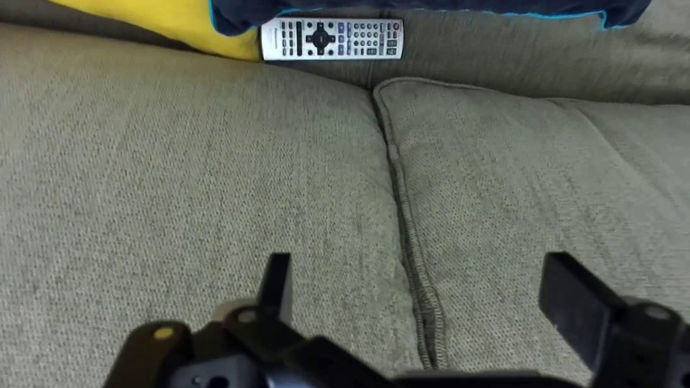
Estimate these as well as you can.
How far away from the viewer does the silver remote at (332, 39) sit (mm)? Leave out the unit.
601
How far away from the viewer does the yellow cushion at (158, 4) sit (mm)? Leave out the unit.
480
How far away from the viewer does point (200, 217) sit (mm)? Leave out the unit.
377
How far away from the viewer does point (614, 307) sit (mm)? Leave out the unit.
126
